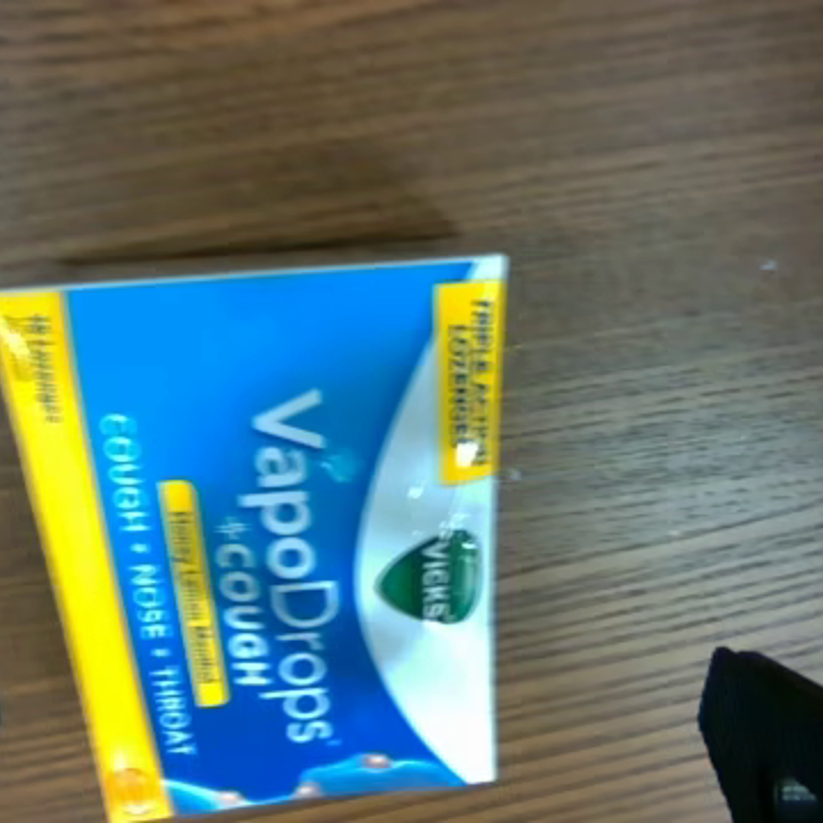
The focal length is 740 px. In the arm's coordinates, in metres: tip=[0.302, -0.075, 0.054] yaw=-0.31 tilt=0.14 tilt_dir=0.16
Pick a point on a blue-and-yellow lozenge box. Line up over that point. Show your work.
Blue-and-yellow lozenge box: at (254, 410)
Where the gripper would land: (343, 544)
Gap right in the picture: about -0.013 m
Gap up in the picture: about 0.024 m
Picture right, in the arm's axes = (cos(yaw), sin(yaw)) = (cos(-0.31), sin(-0.31)) = (0.952, -0.305)
Picture up, in the arm's axes = (-sin(yaw), cos(yaw)) = (0.305, 0.952)
Move = gap right * picture right + gap up * picture up = -0.013 * (0.952, -0.305) + 0.024 * (0.305, 0.952) = (-0.005, 0.027) m
New position = tip + move = (0.302, -0.075) + (-0.005, 0.027) = (0.297, -0.048) m
Distance to move = sqrt((-0.005)^2 + 0.027^2) = 0.027 m
Lined up before moving (within 0.02 m)? 0.027 >= 0.02, so no
